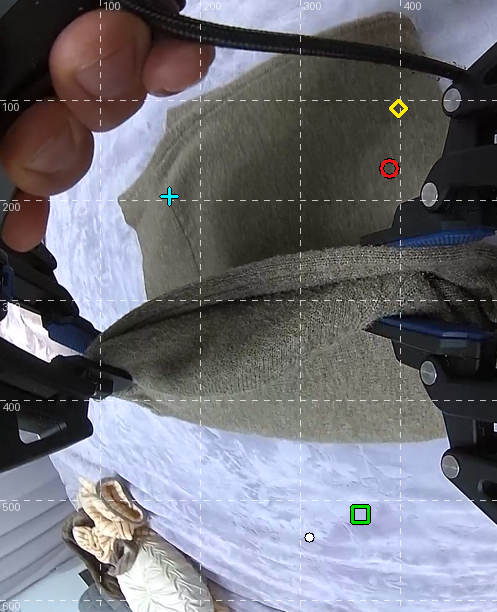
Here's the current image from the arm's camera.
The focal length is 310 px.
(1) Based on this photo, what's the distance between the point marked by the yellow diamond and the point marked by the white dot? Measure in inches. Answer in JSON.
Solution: {"result_in": 16}
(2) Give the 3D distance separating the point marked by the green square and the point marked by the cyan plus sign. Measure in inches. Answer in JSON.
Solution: {"result_in": 13}
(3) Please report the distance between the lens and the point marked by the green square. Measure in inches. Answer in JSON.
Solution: {"result_in": 9}
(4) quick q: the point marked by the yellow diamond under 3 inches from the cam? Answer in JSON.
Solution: {"result": false}
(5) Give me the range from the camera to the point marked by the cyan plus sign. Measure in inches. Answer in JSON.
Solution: {"result_in": 9}
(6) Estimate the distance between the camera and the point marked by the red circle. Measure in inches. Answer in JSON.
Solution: {"result_in": 6}
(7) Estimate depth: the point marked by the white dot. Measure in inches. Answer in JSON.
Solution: {"result_in": 11}
